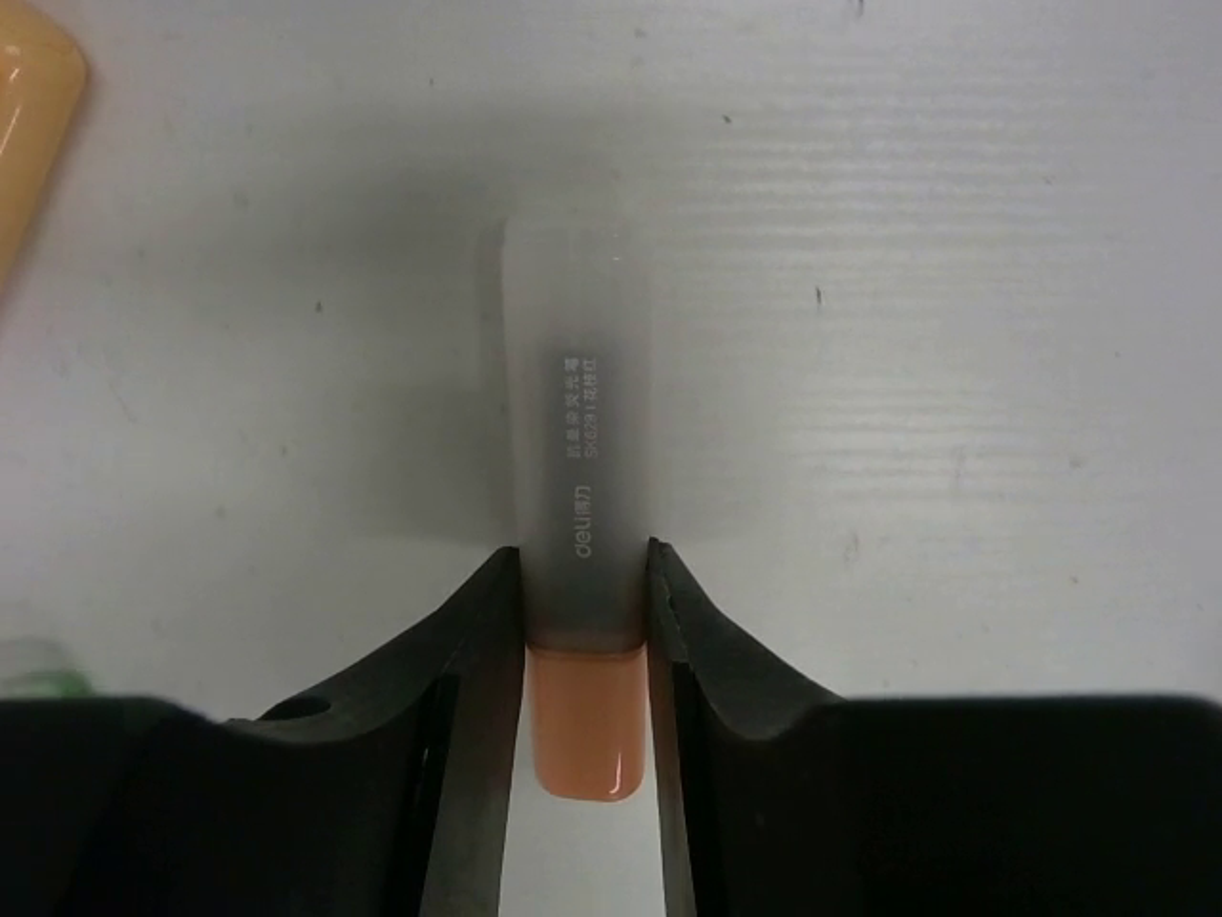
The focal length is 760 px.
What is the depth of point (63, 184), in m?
0.124
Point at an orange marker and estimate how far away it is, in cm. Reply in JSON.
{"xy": [41, 58], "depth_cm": 10.7}
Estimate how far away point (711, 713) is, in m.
0.068
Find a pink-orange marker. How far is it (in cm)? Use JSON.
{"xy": [569, 268], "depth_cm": 12.2}
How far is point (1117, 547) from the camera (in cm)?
15.8
